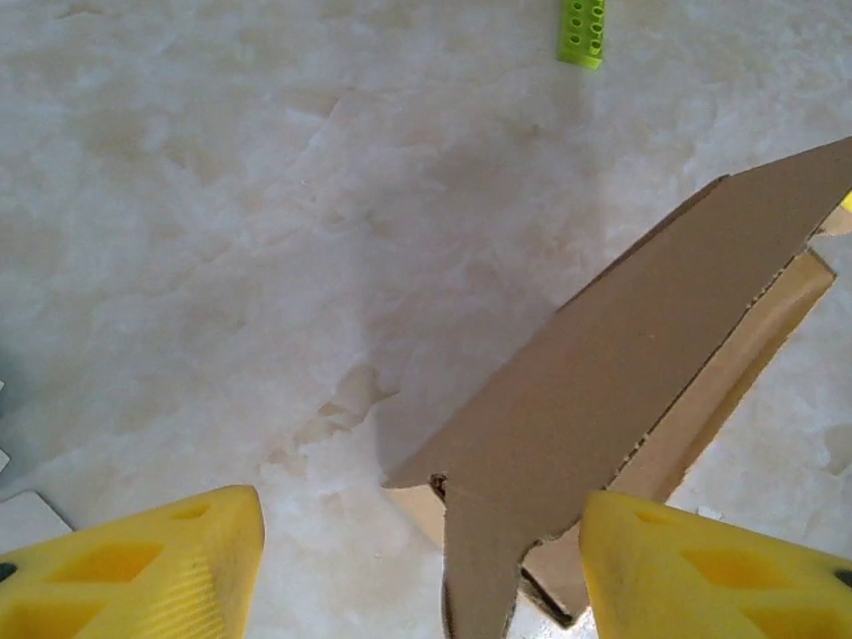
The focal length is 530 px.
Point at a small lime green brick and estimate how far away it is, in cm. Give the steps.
Pixel: (581, 27)
Edge pixels: (559, 32), (601, 34)
Apparent size = √((601 − 559)² + (34 − 32)²) = 42 px
Physical size ≈ 3.0 cm
Distance from the camera = focal length × physical size ÷ apparent size = 530 × 3.0 ÷ 42 = 37.9 cm
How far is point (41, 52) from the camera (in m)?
0.325
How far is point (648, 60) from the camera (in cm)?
39.7
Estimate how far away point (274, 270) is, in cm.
30.7
